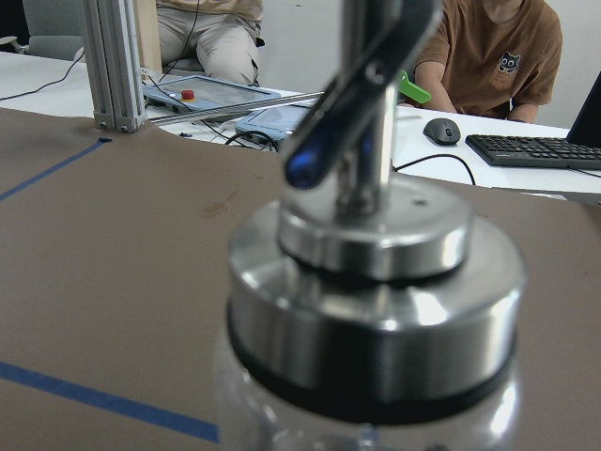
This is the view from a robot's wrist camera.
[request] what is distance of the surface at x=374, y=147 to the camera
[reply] About 0.146m.
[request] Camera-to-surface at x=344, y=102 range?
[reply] About 0.132m.
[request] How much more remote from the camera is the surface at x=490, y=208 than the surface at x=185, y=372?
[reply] About 0.221m.
